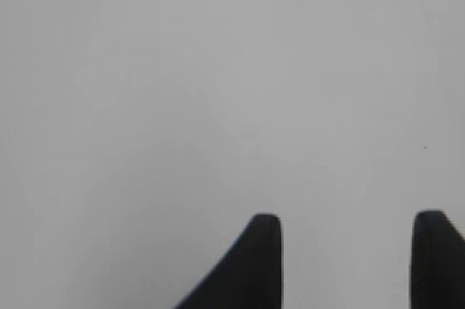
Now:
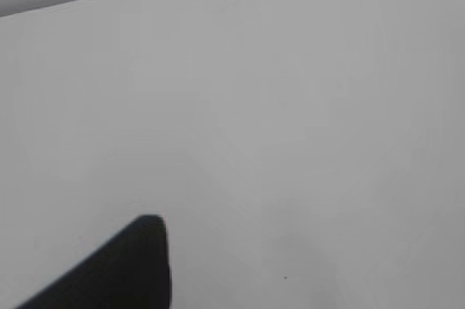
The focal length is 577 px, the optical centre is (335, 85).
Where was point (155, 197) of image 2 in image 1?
[244, 33]
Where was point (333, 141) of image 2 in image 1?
[383, 27]
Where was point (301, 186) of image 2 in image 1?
[352, 50]
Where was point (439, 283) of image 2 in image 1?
[439, 130]
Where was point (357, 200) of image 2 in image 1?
[392, 68]
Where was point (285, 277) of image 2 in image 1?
[328, 101]
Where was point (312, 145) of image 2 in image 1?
[366, 26]
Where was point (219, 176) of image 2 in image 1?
[292, 31]
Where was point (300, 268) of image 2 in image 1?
[340, 99]
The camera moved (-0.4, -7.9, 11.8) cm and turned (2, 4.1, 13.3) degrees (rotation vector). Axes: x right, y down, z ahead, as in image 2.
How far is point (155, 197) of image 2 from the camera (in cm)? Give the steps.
Same point in image 1: (244, 33)
Lens distortion: small
Corrected for the turn = (244, 33) rotated by (-2, -4.1, -13.3) degrees = (194, 80)
Shift in y = 80 − 197 = -117 px
Pixels from centre = 80 − 85 = -5 px
Depth = (focal length × move down − pixels from centre × move ahead) / shift = (577 × (-7.9) − (-5) × 11.8) / (-117) = (-4558.3 − (-59)) / (-117) = -4499.3 / (-117) = 38.5 cm
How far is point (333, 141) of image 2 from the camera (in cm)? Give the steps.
Same point in image 1: (383, 27)
Lens distortion: small
Corrected for the turn = (383, 27) rotated by (-2, -4.1, -13.3) degrees = (330, 43)
Shift in y = 43 − 141 = -98 px
Pixels from centre = 43 − 85 = -42 px
Depth = (focal length × move down − pixels from centre × move ahead) / shift = (577 × (-7.9) − (-42) × 11.8) / (-98) = (-4558.3 − (-495.6)) / (-98) = -4062.7 / (-98) = 41.5 cm
